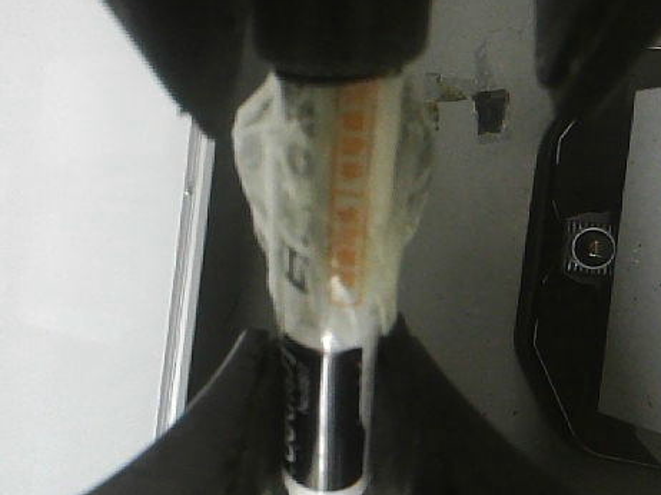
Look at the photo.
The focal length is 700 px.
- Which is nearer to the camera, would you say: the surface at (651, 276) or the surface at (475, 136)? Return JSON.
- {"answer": "surface at (651, 276)"}
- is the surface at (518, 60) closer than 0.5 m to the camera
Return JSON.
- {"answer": false}
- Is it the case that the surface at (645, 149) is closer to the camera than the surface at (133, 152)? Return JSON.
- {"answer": false}
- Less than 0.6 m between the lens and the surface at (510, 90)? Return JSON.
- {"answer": false}
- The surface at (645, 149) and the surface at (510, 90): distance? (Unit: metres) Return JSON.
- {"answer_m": 0.301}
